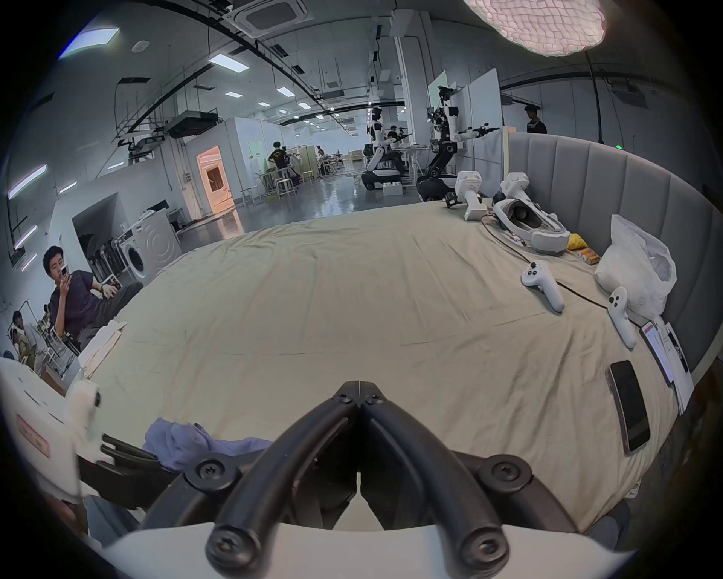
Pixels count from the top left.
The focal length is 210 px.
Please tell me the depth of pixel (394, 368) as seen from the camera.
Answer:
0.283 meters from the camera.
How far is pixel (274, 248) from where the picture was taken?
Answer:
Approximately 0.720 meters.
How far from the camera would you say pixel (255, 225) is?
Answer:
3.218 meters.
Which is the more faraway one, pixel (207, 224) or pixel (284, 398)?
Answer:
That's pixel (207, 224).
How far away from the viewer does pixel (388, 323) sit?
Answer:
Roughly 0.354 meters from the viewpoint.
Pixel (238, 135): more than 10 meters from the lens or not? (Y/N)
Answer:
N
